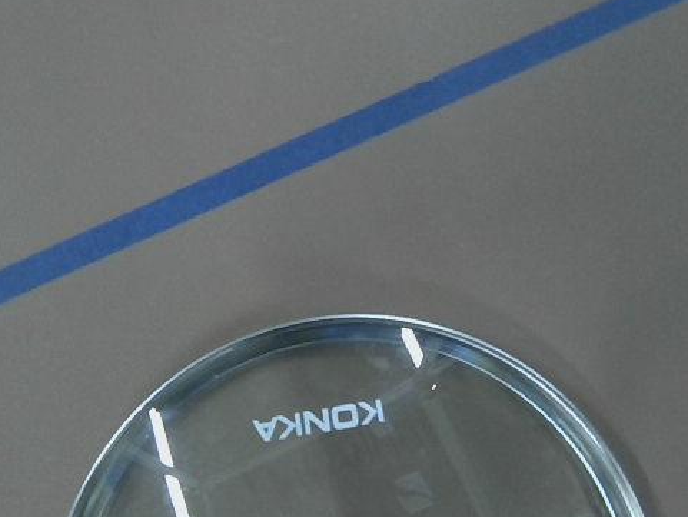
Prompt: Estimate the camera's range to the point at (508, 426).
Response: 20 cm

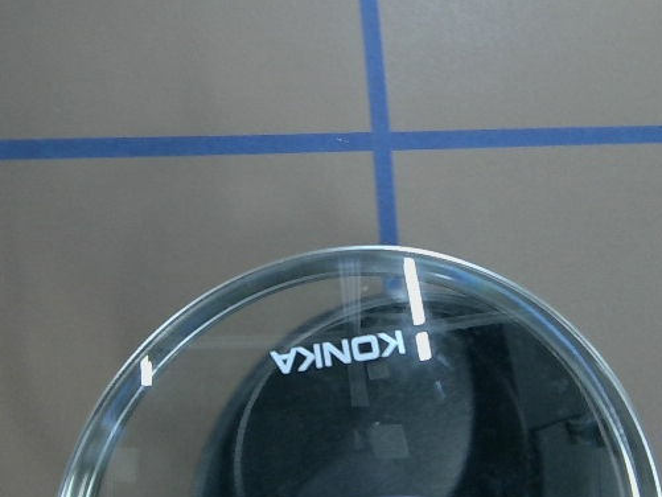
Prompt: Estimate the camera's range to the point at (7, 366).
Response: 30 cm

